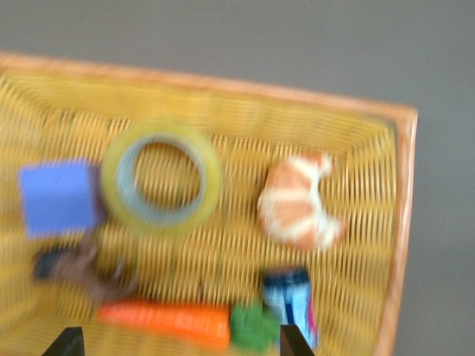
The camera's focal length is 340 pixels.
> Up or down in the image to point at the purple cube?
Shift up.
> What is the two-direction offset between the gripper axis and the croissant located at [292, 213]? (in cm)
Go 9.2 centimeters to the right and 3.8 centimeters up.
> Determine the lateral and vertical displacement of the end effector required to align it with the tape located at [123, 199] in the gripper's frame. (in cm)
Move 6.4 centimeters to the left and 5.1 centimeters up to align with the tape.
> how far left-right is the carrot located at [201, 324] relative to the hand
(in cm)
0.9 centimeters to the right.
> Looking down from my wrist, is the purple cube off to my left?
Yes.
> In gripper-forward terms, how far away is the tape from the tips? (in cm)
Approximately 15.6 centimeters.
